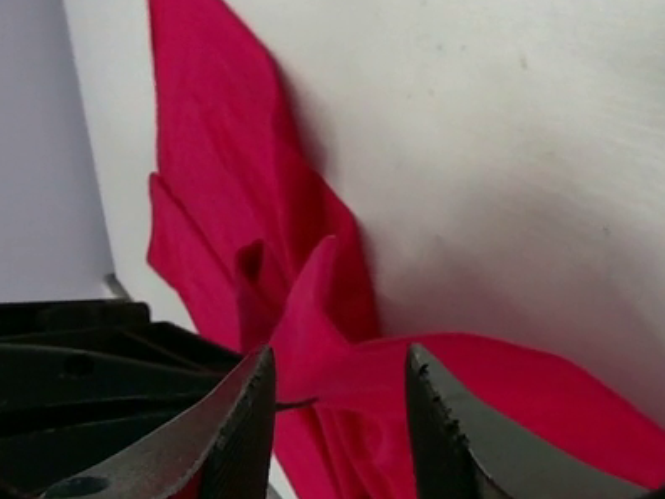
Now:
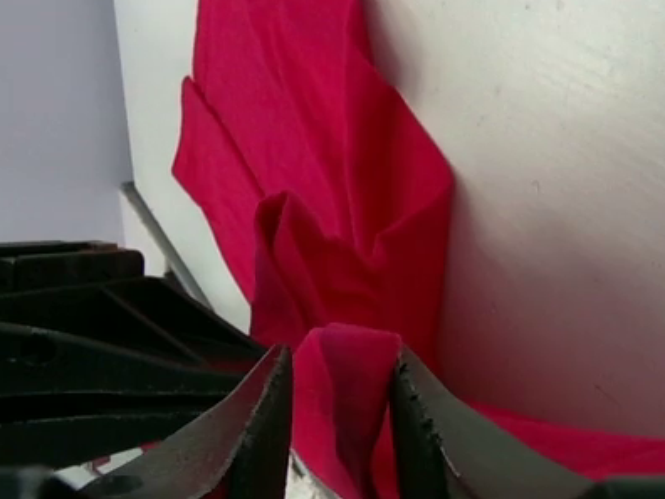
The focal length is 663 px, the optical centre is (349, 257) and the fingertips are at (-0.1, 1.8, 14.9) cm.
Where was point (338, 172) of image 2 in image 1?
[281, 246]
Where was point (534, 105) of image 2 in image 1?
[420, 174]
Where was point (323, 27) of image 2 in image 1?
[258, 122]
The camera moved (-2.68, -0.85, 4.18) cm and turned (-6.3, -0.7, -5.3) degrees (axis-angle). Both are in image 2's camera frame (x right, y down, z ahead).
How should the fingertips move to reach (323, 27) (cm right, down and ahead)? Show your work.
Match in image 1: (258, 122)
Lens distortion: small
Without the rotation = (258, 122) rotated by (6.3, 0.7, 5.3) degrees = (280, 37)
Parallax in x = 280 - 323 = -43 px
Pixels from centre = 280 - 349 = -69 px
Depth = (focal length · move right - pixels from centre · move ahead) / parallax = (663 · (-2.68) - (-69) · 4.18) / (-43) = (-1776.84 - (-288.42)) / (-43) = -1488.42 / (-43) = 34.6 cm
Right of the camera = (x - centre x) · depth / focal length = (323 - 349) · 34.6 / 663 = -1.4 cm
Down from the camera = (y - centre y) · depth / focal length = (27 - 257) · 34.6 / 663 = -12.0 cm
Offset = (right, down, depth) - fingertips = (-1.4, -12.0, 34.6) - (-0.1, 1.8, 14.9) = (-1.3, -13.8, 19.7) cm
Is that point where the fingertips would close? no
